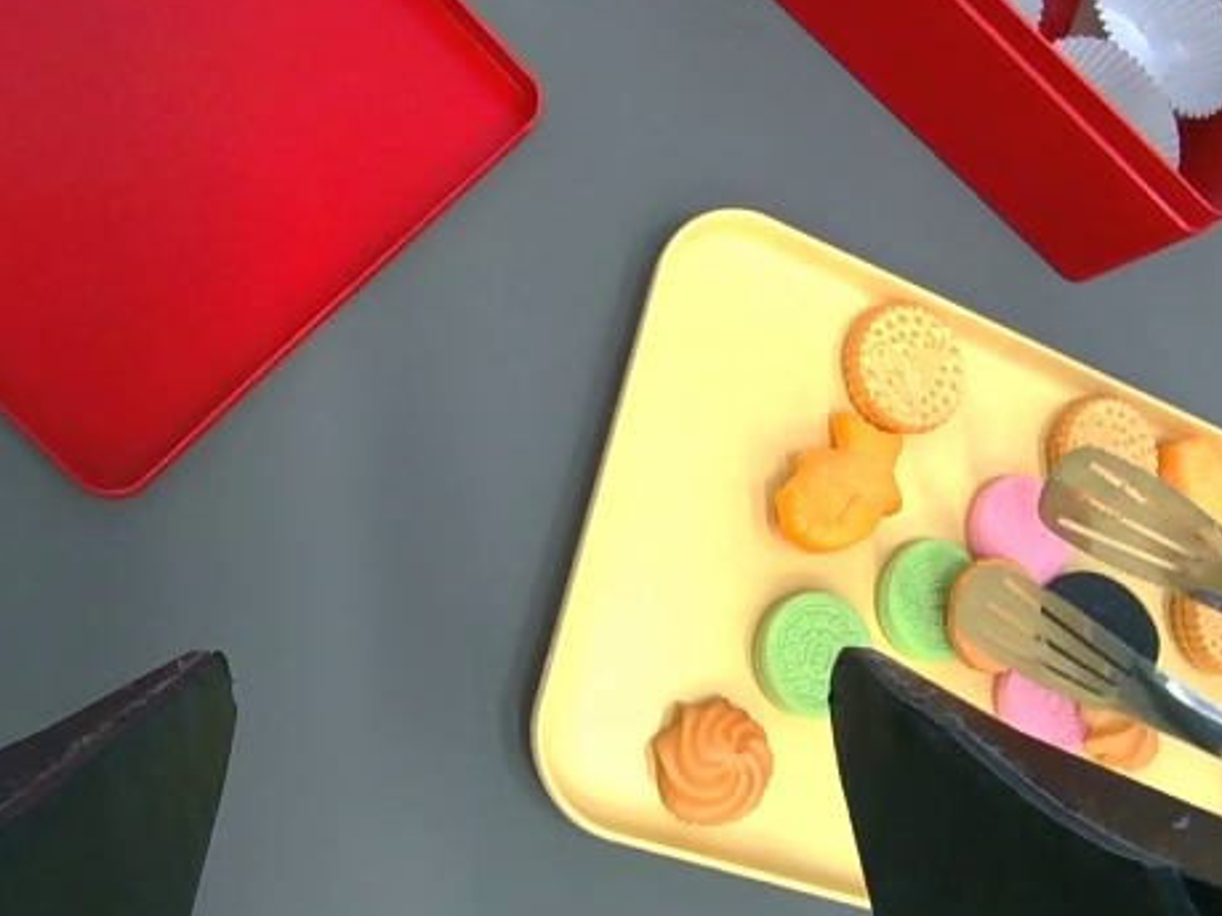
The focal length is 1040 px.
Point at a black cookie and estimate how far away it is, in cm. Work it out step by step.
Position in the image: (1098, 595)
Edges: (1067, 573), (1158, 638)
Size in pixels = √((1158 − 1067)² + (638 − 573)²) = 112 px
True size ≈ 4.0 cm
Depth = focal length × true size / size in pixels = 1040 × 4.0 / 112 = 37.1 cm
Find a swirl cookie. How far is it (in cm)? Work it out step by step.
Position in the image: (712, 760)
Edges: (703, 703), (723, 823)
Size in pixels = √((723 − 703)² + (823 − 703)²) = 122 px
True size ≈ 3.9 cm
Depth = focal length × true size / size in pixels = 1040 × 3.9 / 122 = 33.2 cm
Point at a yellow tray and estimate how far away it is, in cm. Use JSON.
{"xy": [736, 387], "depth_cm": 36.7}
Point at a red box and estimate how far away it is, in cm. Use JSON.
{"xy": [978, 81], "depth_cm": 36.2}
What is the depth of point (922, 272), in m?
0.399
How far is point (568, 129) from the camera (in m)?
0.360
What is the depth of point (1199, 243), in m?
0.445
